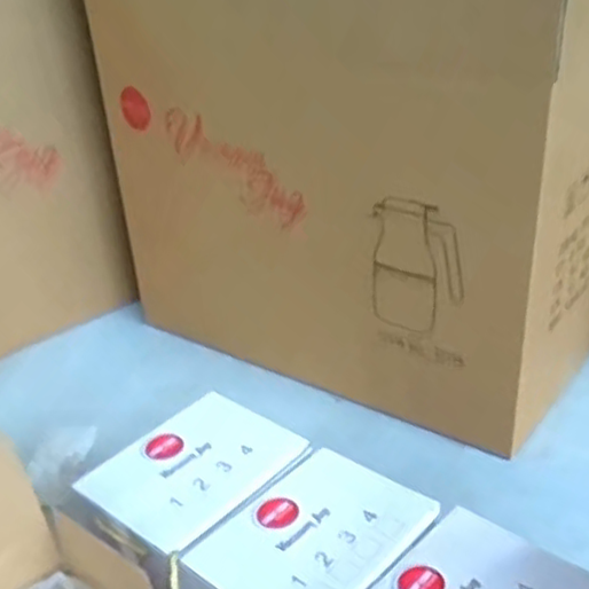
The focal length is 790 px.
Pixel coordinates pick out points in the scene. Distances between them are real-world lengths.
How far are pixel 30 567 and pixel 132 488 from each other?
139mm

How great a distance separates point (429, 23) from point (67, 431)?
829 mm

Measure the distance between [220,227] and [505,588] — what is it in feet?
2.662

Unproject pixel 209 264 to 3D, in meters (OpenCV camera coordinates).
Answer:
(-0.143, -0.049, 1.354)

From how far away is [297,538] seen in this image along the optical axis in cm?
68.0

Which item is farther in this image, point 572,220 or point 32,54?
point 32,54

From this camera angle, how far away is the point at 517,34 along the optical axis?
1007mm

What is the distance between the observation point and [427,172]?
1281mm

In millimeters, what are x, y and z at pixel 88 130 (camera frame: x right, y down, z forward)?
(-352, -280, 1412)

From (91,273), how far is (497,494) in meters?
0.879

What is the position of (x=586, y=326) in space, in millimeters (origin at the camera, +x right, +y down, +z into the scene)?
(461, 50, 1214)

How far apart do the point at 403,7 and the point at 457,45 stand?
0.449 feet

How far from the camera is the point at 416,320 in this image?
1123 mm

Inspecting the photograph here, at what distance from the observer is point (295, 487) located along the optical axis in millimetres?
737

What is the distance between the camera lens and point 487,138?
1156mm

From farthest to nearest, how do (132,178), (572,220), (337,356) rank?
(132,178)
(337,356)
(572,220)

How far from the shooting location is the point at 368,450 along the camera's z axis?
1197 mm

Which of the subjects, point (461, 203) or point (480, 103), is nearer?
point (480, 103)

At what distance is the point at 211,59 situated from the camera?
59.57 inches

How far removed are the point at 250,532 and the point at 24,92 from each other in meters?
0.922

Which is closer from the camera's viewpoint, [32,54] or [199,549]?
[199,549]

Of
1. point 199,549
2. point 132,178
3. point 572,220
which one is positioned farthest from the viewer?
point 132,178

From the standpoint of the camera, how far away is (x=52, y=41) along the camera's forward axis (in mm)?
1306
